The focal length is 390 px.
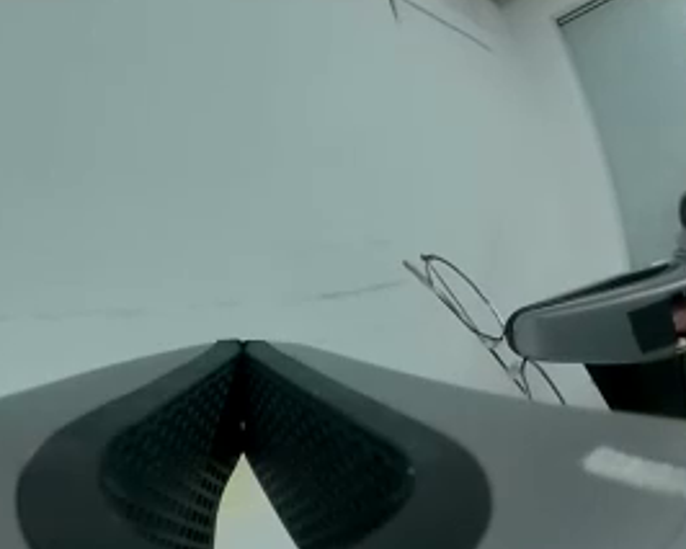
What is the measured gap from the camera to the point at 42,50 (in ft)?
1.502

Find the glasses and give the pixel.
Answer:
(462, 297)

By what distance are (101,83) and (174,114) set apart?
0.152 meters

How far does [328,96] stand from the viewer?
94.1 cm

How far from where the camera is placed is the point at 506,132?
68.03 inches

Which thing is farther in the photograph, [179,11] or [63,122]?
[179,11]

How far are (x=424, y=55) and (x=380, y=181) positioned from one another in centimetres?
64.6

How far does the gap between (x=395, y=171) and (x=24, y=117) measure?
3.036 feet

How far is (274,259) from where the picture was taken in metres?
0.791

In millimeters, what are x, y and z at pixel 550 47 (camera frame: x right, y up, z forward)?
(1282, 1209, 1991)

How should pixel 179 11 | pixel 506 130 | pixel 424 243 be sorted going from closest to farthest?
1. pixel 179 11
2. pixel 424 243
3. pixel 506 130

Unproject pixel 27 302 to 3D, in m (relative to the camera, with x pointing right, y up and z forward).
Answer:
(-0.457, -0.071, 0.470)

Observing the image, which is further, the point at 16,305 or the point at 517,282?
the point at 517,282

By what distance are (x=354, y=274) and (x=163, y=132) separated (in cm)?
53.7

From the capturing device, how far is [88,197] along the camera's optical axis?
1.752ft

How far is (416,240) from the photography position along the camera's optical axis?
1.128 m

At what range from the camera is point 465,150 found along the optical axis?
1.408 metres

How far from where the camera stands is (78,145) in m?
0.519
